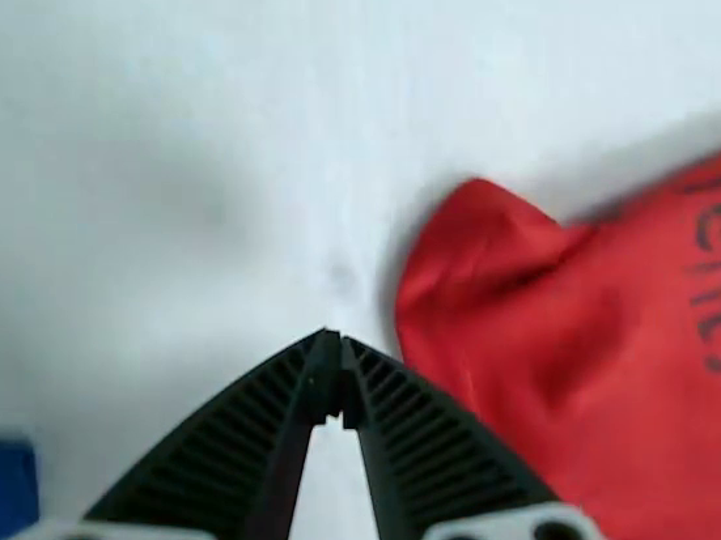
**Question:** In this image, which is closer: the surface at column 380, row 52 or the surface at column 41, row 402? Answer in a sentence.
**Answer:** The surface at column 380, row 52 is the nearer one.

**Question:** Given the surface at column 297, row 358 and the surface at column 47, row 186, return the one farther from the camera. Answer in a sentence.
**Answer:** The surface at column 47, row 186, it's more distant.

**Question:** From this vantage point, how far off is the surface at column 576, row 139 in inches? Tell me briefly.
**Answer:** 5.7 inches.

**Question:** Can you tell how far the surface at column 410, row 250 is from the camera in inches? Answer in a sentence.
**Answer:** I'd estimate 6.2 inches.

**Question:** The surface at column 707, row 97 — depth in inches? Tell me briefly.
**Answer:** Approximately 5.5 inches.

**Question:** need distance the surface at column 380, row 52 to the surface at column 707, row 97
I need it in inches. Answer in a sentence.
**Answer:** I get 3.1 inches.

